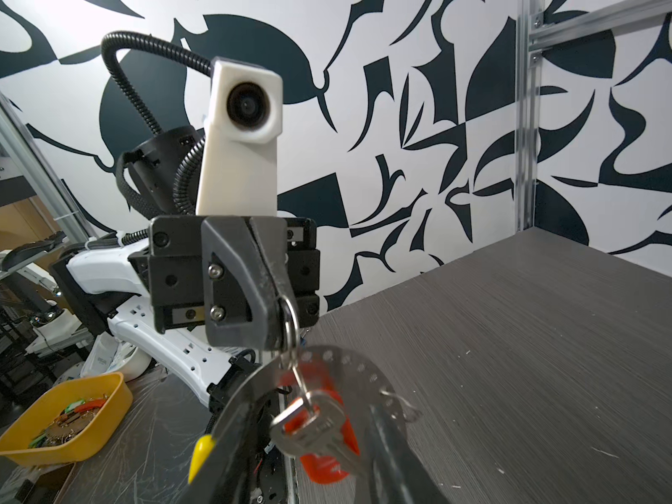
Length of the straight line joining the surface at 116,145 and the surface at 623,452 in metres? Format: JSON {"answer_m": 0.880}
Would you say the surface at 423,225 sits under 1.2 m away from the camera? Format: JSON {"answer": true}
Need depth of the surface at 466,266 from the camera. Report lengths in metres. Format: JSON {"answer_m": 0.719}
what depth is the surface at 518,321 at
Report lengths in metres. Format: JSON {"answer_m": 0.545}
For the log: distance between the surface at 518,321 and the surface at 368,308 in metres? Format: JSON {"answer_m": 0.291}
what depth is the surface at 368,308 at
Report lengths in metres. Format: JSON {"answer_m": 0.684}
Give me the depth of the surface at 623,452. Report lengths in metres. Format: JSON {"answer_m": 0.358}
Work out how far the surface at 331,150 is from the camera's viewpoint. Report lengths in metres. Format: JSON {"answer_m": 0.637}
